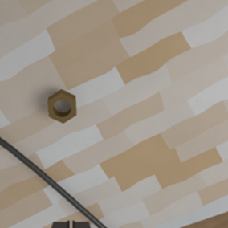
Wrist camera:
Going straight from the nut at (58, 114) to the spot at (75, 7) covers 3.8 inches.
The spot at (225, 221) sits 57.0 inches from the camera.
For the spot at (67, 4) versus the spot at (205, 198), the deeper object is the spot at (205, 198).
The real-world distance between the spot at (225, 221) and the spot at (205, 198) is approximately 43.9 inches.
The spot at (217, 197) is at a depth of 16.4 inches.
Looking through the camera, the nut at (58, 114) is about 14.3 inches away.
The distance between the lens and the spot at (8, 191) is 15.5 inches.
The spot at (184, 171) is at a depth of 15.9 inches.
